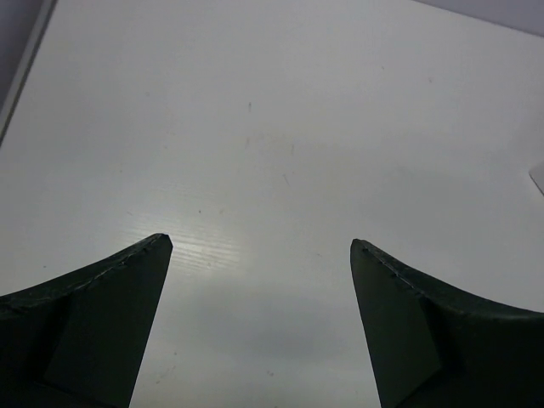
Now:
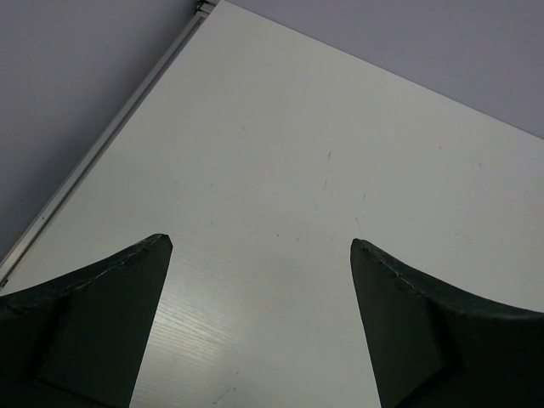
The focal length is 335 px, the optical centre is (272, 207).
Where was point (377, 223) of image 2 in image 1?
[308, 177]
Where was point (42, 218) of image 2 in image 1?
out of view
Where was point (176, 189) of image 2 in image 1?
[84, 182]
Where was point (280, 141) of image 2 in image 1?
[192, 101]
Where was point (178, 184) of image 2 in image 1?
[85, 176]
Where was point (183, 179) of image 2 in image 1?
[89, 170]
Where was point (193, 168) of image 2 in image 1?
[98, 155]
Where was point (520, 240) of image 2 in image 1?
[468, 164]
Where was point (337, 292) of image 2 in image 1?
[267, 259]
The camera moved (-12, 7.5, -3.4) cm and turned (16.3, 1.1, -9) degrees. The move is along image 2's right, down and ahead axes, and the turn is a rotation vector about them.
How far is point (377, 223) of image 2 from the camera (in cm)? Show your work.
Match in image 1: (308, 177)
Lens distortion: small
Corrected for the turn = (308, 177) rotated by (-16.3, -1.1, 9) degrees = (299, 278)
Shift in x = 299 − 377 = -78 px
Pixels from centre = 299 − 272 = 27 px
Depth = (focal length × move right − pixels from centre × move ahead) / shift = (335 × (-12) − 27 × (-3.4)) / (-78) = (-4020 − (-91.8)) / (-78) = -3928.2 / (-78) = 50.4 cm
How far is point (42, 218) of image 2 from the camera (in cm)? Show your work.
Match in image 1: out of view, so can't triangulate
Depth ≈ 40.7 cm
